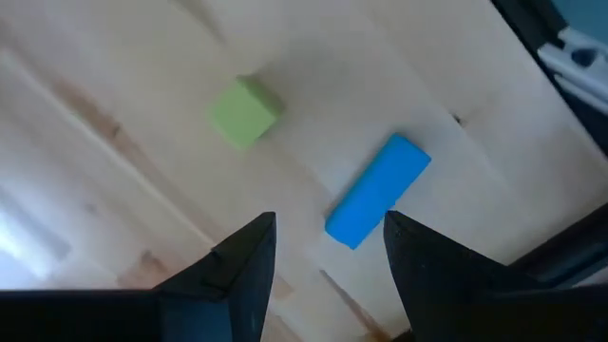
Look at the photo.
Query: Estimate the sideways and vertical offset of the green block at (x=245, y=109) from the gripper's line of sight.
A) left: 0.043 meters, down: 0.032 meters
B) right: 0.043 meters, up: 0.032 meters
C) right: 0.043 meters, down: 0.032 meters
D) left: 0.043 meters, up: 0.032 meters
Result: D
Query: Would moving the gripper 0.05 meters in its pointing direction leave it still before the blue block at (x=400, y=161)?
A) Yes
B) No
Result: A
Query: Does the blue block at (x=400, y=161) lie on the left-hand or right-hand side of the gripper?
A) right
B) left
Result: A
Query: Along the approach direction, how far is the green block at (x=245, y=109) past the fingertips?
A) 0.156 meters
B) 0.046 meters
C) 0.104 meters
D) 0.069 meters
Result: D
